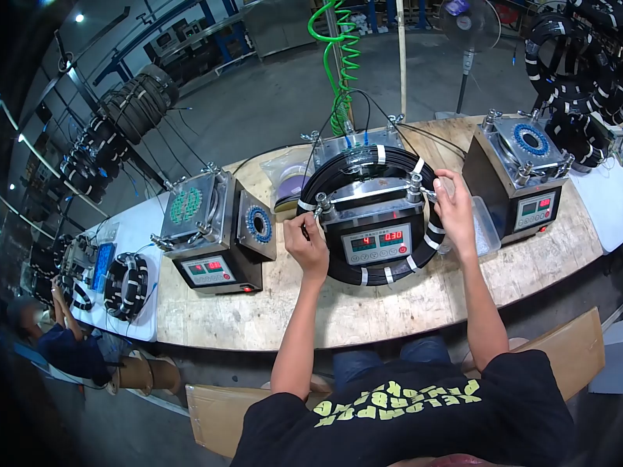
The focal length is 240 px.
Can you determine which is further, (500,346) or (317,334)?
(317,334)

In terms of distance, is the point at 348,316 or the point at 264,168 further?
the point at 264,168

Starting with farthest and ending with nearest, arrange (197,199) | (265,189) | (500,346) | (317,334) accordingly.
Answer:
(265,189) → (317,334) → (197,199) → (500,346)

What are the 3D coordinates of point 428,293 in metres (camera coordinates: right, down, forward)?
(0.305, 0.165, 0.566)

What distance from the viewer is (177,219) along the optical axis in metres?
0.546

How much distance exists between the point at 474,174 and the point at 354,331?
57.3 cm

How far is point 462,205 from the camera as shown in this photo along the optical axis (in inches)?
13.13

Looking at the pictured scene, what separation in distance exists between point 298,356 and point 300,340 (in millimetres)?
32

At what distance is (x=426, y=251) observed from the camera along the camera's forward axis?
47.2 centimetres

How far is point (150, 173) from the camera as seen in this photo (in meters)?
0.992

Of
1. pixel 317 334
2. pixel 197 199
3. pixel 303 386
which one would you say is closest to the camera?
pixel 303 386

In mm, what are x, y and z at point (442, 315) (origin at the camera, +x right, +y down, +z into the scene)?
(334, 221, 531)

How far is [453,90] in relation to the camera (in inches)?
68.46

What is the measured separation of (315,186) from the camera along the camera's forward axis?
1.408 feet

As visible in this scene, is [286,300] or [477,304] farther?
[286,300]

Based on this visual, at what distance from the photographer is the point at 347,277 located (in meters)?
0.524

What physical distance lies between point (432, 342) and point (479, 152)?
1.845 ft

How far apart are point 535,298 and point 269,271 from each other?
4.560 ft

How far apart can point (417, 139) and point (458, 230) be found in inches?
22.69

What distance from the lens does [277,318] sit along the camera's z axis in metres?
0.663

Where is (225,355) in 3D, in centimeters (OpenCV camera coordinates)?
(-60.4, 82.4, 139.8)

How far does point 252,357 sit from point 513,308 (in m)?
1.519

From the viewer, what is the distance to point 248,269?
735 millimetres
